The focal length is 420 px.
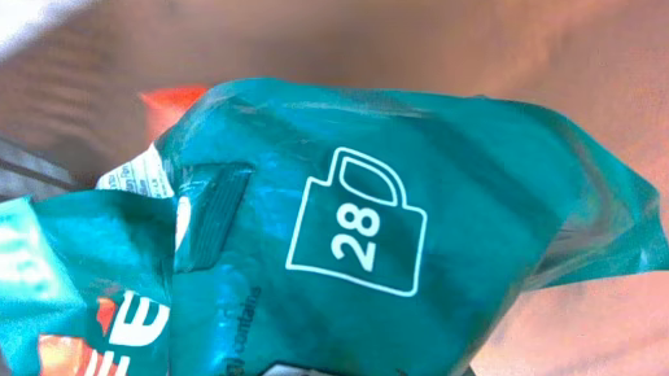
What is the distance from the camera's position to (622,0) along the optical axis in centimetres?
36.6

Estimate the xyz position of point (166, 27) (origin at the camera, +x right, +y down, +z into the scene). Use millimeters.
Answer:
(-180, -171, 451)

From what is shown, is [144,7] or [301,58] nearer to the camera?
[301,58]

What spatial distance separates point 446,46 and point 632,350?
0.29m

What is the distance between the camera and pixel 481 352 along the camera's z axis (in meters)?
0.33

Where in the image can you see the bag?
(352,249)

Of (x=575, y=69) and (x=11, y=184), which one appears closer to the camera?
(x=11, y=184)

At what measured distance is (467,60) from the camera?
15.04 inches

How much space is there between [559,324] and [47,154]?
1.707 feet

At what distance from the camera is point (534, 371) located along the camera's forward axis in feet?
1.06

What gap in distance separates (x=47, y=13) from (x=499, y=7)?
492 mm

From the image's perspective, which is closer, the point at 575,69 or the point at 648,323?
the point at 648,323

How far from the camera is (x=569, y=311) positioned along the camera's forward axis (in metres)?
0.33

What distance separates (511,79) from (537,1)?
78 millimetres

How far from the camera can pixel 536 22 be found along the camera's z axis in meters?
0.38

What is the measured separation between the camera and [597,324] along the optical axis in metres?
0.32

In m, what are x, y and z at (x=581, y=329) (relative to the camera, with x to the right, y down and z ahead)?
(0.192, 0.110, 0.323)

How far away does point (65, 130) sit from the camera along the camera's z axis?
1.479 ft
